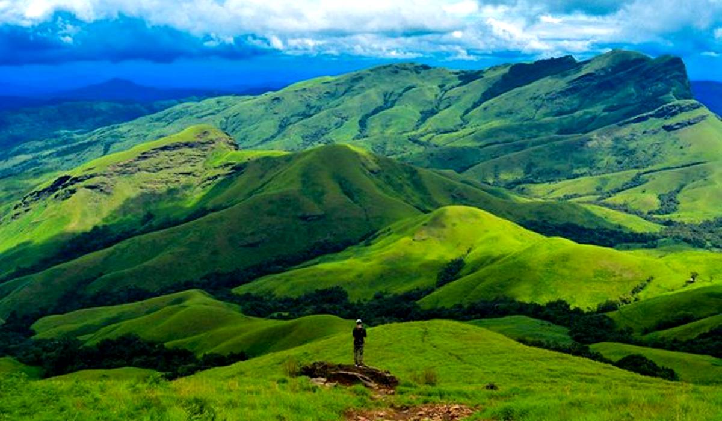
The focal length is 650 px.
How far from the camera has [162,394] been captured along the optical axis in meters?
35.9

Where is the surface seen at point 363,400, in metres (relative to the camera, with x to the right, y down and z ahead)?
(0.13, 12.08, 40.94)

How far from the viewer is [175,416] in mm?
30453

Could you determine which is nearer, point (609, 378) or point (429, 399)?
point (429, 399)

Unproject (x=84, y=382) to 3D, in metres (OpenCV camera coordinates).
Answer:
(-17.20, 10.69, 40.16)

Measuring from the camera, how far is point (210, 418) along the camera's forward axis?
100ft

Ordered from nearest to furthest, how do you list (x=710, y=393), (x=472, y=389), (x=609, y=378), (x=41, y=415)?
(x=41, y=415), (x=710, y=393), (x=472, y=389), (x=609, y=378)

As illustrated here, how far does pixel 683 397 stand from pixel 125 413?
94.6ft

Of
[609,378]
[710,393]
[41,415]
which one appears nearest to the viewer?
[41,415]

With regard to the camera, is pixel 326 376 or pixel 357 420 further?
pixel 326 376

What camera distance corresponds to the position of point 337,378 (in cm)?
4797

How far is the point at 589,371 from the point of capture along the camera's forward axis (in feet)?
234

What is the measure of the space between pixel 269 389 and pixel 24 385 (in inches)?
556

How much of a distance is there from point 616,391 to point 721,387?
7579 millimetres

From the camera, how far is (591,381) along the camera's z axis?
211 feet

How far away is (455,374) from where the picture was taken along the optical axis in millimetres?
65938

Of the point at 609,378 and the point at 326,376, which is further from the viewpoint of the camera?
the point at 609,378

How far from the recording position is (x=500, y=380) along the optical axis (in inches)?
2400

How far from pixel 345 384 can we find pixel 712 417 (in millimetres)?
25282

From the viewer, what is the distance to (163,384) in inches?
1615

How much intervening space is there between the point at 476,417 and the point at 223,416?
13334mm

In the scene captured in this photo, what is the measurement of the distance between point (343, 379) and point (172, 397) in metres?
15.4

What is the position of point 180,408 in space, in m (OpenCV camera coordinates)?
(-9.13, 9.98, 32.59)
